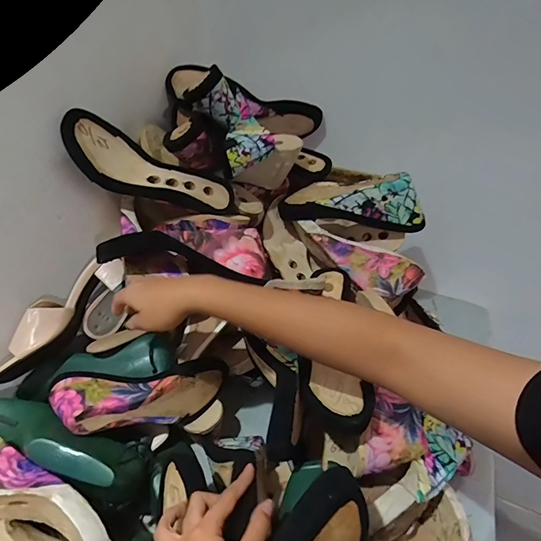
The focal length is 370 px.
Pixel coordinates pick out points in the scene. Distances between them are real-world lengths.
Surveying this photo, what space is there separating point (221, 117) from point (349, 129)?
0.25 meters

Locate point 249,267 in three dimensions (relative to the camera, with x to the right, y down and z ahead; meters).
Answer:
(-0.030, -0.005, 0.521)

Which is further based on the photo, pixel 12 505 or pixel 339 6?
pixel 339 6

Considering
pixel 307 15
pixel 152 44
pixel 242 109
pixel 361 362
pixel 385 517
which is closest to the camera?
pixel 361 362

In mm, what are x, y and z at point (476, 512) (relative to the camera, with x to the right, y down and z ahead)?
(289, 339, 520)

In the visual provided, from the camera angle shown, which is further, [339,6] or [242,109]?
[242,109]

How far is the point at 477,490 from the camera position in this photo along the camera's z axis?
1.734 ft

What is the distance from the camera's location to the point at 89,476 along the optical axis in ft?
1.32

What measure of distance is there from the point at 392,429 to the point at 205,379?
0.844ft

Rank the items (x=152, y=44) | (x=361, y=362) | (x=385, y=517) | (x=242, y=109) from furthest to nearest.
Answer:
(x=152, y=44), (x=242, y=109), (x=385, y=517), (x=361, y=362)

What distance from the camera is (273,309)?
0.37 metres

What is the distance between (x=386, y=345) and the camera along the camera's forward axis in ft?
1.08

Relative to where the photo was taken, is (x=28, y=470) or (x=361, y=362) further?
(x=28, y=470)

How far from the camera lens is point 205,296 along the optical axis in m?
0.38

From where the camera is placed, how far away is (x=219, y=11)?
0.72 meters

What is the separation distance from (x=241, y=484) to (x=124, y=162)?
457 millimetres

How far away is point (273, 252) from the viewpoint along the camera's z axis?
2.218ft

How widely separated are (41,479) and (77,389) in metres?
0.10

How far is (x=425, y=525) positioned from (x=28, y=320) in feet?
1.97

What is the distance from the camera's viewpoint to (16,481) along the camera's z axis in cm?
40.1

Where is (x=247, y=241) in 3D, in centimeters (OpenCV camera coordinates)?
(-3.3, -4.1, 52.7)

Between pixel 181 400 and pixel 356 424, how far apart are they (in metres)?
0.25

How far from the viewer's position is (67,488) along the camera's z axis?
0.40m
